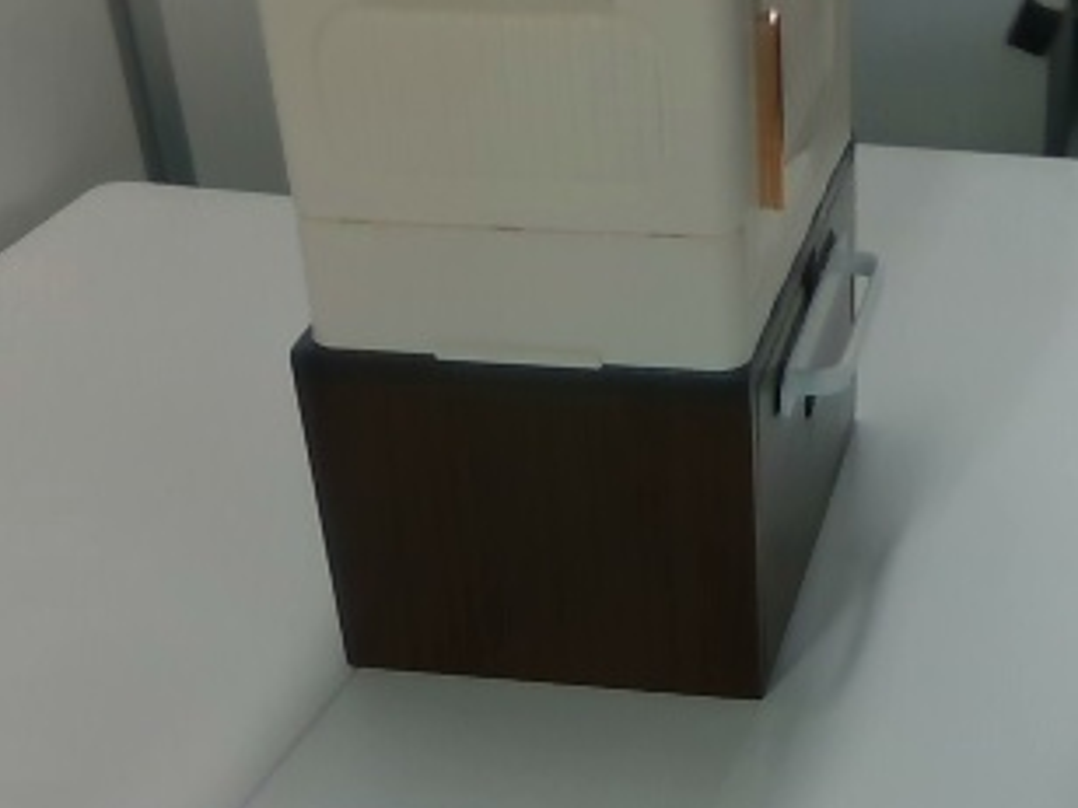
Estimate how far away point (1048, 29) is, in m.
1.030
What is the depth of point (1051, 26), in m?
1.036
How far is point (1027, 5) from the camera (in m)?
1.032
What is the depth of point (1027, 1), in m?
1.031
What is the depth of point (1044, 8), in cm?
102.4
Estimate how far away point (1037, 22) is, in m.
1.031
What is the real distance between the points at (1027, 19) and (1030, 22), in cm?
0.3
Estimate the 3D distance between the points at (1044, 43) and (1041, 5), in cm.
2.2
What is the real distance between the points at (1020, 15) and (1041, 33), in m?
0.014
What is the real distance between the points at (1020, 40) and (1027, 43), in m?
0.004
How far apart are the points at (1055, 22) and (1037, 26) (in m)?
0.009
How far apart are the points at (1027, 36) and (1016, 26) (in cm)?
0.9
